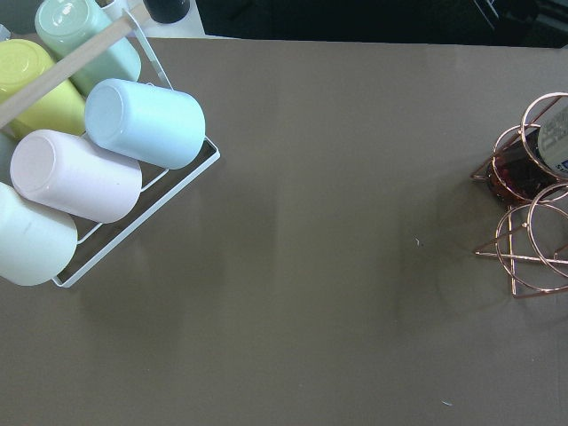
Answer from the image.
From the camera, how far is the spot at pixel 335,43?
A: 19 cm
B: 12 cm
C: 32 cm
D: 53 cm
D
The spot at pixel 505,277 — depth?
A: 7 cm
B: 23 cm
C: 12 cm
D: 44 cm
D
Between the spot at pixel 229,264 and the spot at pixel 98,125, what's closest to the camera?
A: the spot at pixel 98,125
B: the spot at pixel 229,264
A
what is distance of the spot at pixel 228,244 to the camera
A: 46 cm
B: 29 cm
A
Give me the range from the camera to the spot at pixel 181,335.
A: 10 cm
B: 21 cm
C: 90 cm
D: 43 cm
D
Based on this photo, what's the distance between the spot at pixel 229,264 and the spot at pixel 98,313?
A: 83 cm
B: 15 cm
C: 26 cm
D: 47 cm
B
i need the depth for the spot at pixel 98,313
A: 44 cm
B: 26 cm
A
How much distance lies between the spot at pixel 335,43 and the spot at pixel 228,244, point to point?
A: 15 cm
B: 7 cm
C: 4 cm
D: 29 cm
D
